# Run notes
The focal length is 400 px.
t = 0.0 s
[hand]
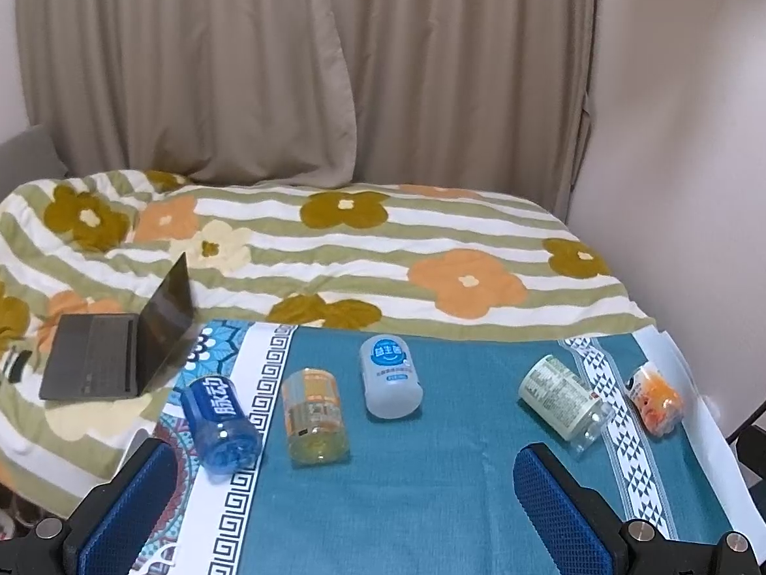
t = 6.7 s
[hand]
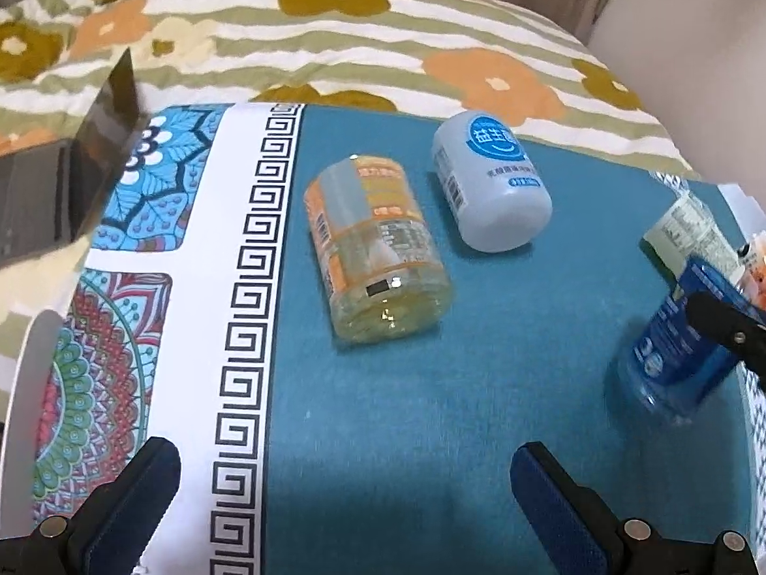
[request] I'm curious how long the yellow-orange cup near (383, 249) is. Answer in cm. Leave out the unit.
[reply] 9.7
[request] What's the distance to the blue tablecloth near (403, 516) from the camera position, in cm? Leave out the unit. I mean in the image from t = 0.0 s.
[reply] 34.5
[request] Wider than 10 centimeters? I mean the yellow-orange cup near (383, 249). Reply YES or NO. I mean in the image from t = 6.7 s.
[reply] NO
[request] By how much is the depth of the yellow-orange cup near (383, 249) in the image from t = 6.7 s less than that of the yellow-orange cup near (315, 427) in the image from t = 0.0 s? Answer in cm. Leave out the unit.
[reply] 18.6
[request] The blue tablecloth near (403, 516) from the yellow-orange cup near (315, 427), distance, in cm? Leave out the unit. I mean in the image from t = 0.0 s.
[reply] 11.9
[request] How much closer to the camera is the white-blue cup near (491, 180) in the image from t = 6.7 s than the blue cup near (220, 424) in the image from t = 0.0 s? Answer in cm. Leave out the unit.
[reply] 15.0
